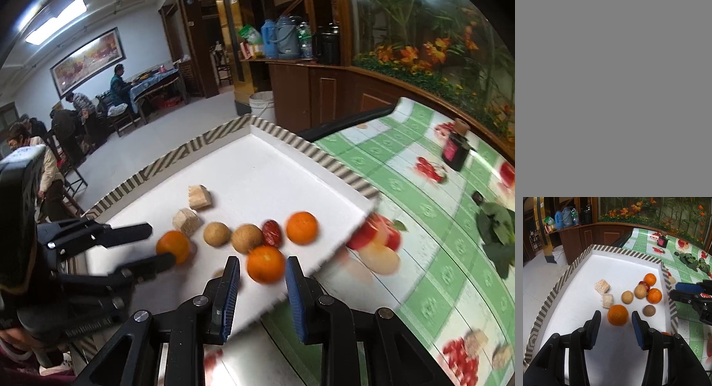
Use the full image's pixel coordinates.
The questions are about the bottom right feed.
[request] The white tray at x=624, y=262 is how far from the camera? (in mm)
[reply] 256
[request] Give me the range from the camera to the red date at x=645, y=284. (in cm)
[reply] 18.9
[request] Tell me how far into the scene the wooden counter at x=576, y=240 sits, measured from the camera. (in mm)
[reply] 1092
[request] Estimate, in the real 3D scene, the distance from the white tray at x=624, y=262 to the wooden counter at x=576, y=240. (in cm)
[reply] 125.3
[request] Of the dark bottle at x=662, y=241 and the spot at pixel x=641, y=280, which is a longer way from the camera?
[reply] dark bottle at x=662, y=241
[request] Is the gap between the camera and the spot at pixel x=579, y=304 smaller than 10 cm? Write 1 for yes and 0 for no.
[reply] 0
